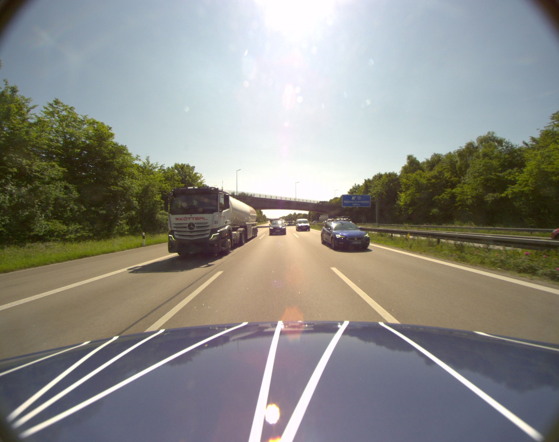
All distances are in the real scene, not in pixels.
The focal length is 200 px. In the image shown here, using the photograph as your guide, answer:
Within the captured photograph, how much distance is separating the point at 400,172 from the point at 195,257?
6497 cm

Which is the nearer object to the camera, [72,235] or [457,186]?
[72,235]

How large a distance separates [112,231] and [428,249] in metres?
21.8

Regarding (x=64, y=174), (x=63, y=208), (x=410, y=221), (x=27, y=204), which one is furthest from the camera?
(x=410, y=221)

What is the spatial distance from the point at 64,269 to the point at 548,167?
4252cm

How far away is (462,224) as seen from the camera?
1219 inches

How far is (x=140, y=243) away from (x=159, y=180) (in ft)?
38.8

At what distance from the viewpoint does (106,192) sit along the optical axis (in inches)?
633

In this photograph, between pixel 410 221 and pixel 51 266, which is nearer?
pixel 51 266

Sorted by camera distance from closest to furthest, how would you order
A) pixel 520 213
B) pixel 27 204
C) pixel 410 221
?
pixel 27 204 < pixel 520 213 < pixel 410 221

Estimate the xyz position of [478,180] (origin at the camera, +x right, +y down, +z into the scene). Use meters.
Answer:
(28.88, -6.16, 28.66)

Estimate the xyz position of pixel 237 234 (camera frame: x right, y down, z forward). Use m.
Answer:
(-2.68, 0.66, 12.11)

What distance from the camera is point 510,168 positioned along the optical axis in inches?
1164

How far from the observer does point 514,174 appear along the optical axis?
2690 cm

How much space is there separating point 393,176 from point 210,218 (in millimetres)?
59657

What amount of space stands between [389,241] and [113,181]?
74.7 ft

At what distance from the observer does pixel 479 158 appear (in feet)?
110

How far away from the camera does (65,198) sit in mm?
12779

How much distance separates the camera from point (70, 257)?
387 inches

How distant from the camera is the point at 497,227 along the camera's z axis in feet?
82.6

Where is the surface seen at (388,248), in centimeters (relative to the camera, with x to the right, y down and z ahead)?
(580, 137, 1053)

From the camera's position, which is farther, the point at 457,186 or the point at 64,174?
the point at 457,186

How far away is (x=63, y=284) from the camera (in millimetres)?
5863
